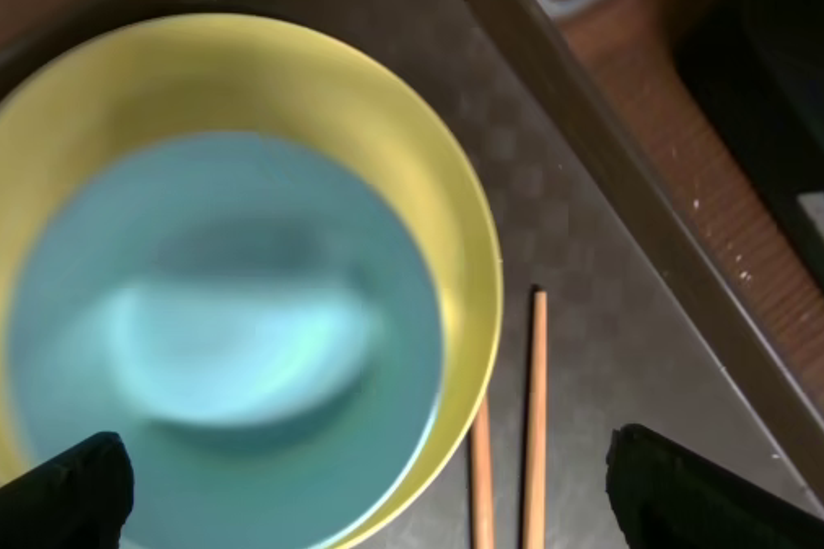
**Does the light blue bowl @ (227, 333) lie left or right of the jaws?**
left

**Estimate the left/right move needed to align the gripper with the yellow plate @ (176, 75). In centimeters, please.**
6.5 centimeters left

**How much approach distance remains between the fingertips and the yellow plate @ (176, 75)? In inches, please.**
4.9 inches

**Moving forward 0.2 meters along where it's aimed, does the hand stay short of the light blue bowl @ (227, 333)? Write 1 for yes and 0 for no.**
0

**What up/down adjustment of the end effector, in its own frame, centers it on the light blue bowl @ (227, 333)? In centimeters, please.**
3.2 centimeters down

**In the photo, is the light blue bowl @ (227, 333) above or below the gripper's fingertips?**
above

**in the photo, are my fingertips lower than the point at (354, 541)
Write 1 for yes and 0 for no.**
0

